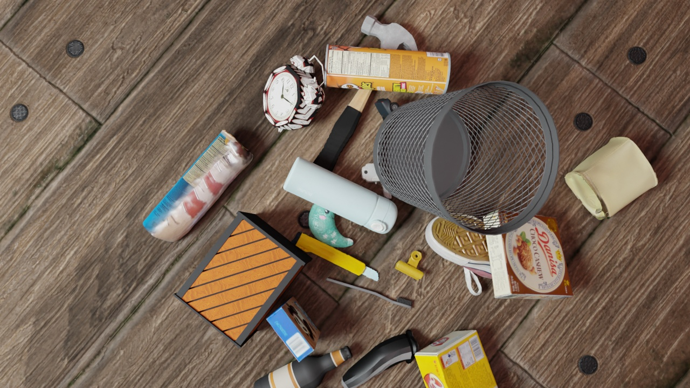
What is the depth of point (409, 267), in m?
0.896
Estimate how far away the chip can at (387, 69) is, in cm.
88.4
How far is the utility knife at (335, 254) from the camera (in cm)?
91.8
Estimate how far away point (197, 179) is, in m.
0.876
